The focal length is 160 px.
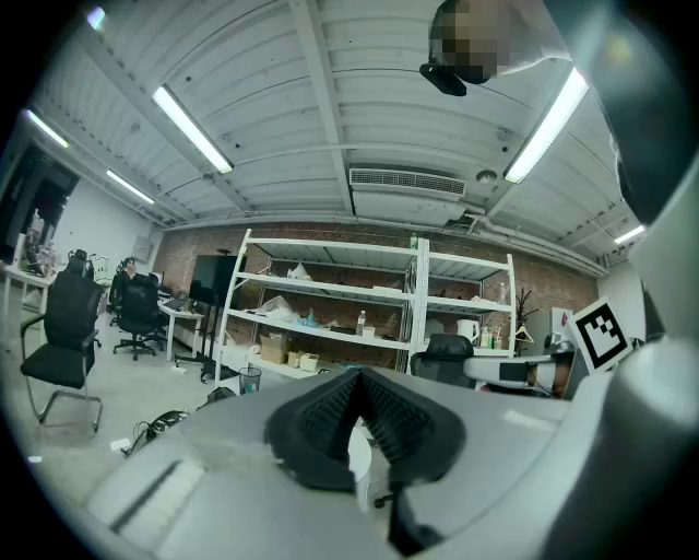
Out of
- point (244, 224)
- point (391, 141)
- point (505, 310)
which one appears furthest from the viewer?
point (244, 224)

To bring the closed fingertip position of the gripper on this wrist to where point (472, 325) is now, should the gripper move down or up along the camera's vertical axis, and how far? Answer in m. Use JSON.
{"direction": "down", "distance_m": 0.324}

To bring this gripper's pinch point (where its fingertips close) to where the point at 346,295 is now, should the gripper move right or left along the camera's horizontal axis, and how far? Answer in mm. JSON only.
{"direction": "left", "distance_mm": 78}

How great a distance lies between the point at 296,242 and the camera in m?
1.55

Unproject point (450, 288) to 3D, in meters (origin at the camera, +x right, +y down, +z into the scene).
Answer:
(1.195, 0.062, 1.844)

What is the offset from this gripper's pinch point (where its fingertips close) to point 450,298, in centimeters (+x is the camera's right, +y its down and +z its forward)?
(88.2, 8.2, 126.1)

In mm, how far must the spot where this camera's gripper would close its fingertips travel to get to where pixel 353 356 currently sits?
1891

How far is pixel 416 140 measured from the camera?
122.7 cm

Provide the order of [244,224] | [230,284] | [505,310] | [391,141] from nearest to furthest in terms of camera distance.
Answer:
[505,310] → [391,141] → [230,284] → [244,224]

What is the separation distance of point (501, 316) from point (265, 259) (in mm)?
3360

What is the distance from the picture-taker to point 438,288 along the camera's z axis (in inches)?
73.40

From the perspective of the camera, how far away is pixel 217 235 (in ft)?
8.29

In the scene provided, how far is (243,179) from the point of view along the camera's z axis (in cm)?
192.5

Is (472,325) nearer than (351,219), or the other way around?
(472,325)

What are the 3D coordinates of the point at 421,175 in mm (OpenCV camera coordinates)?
(673, -1065, 1390)

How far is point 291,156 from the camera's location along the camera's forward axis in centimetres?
157.3

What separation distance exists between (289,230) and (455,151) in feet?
7.58

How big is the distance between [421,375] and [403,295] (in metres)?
0.62

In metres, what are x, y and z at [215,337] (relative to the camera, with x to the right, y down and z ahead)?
(-2.109, 0.835, 2.033)

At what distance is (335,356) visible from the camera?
1.84m

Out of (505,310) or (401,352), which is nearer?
(505,310)

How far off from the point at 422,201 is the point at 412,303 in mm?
1096

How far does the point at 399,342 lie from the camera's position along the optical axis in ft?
4.08

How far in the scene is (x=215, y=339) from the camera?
6.644 ft

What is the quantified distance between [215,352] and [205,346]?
0.727ft

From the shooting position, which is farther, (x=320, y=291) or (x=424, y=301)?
(x=320, y=291)

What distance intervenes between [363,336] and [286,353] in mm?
770
